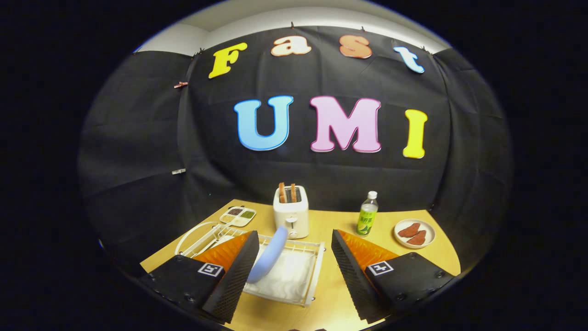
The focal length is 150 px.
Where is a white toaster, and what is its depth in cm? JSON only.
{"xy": [291, 212], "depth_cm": 45.7}
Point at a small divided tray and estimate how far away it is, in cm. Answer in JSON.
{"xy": [238, 216], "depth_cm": 60.6}
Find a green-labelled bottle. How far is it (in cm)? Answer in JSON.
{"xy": [367, 214], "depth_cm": 45.5}
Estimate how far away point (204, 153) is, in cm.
74.8
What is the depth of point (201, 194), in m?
0.801
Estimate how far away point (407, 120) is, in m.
0.576
